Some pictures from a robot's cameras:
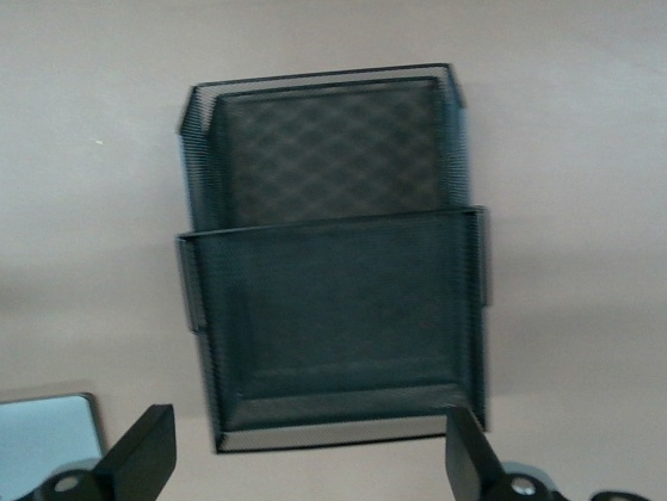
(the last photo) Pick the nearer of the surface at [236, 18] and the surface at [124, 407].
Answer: surface at [236, 18]
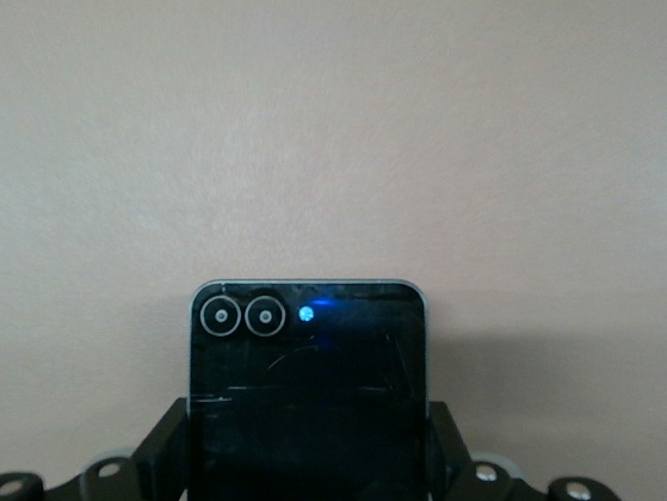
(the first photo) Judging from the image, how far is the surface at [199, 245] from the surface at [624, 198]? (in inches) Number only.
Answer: 18.3
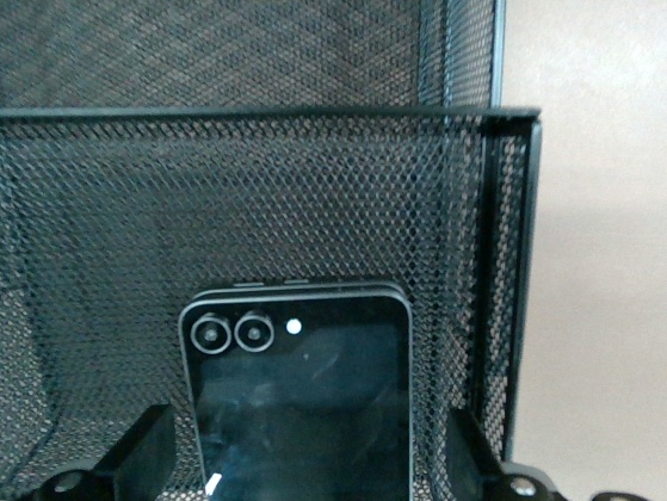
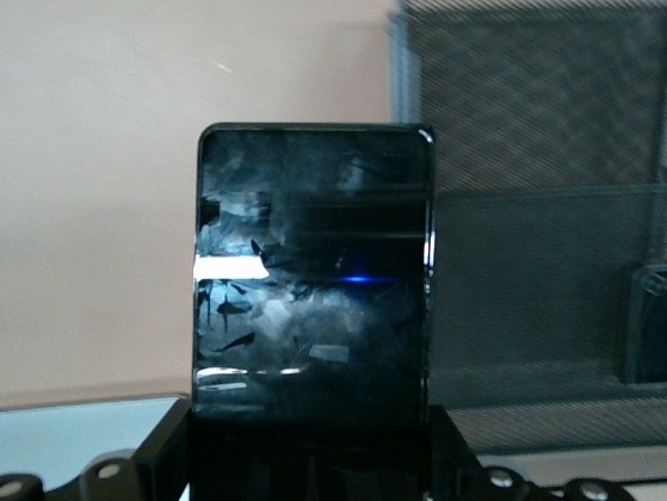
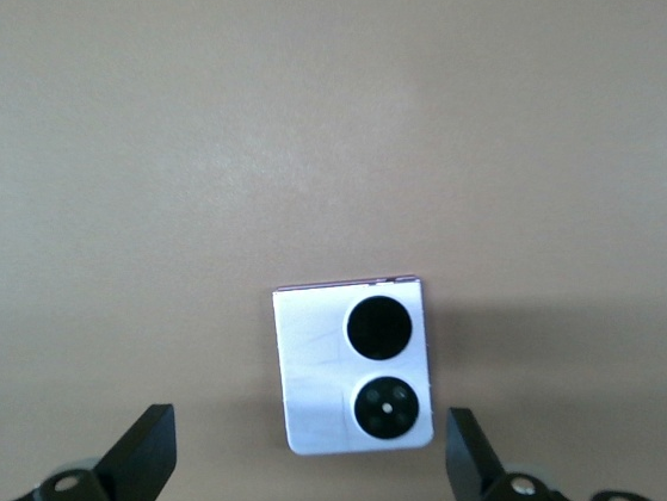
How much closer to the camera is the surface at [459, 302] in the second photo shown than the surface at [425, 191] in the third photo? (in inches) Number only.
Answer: 3.6
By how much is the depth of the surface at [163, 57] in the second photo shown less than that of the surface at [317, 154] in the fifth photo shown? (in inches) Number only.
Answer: 2.2
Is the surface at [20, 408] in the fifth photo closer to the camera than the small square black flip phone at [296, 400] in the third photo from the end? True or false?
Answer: False
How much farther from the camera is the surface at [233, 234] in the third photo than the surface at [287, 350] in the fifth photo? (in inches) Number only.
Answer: 2.1
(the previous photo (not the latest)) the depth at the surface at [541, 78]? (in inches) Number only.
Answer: 15.2
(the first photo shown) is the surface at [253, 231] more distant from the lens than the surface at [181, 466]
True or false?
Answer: False
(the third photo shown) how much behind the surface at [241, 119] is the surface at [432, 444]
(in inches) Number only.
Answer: 5.3
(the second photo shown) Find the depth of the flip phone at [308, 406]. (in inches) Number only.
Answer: 5.6
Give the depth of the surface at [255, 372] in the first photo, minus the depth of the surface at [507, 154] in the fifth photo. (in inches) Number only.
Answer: 12.1
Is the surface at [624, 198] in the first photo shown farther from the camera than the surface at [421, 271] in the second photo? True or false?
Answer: True
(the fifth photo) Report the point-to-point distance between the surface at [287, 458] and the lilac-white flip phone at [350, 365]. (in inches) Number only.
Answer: 2.8
